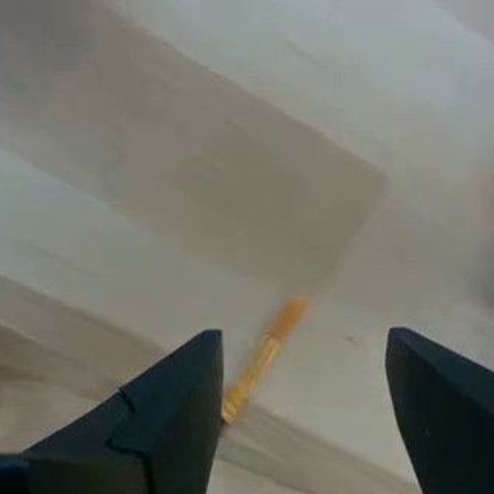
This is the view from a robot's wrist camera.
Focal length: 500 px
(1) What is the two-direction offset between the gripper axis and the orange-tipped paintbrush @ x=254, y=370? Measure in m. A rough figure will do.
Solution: Move 0.02 m to the left and 0.02 m down.
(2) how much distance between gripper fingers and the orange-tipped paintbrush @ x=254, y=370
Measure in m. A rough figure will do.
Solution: About 0.04 m from the orange-tipped paintbrush @ x=254, y=370.
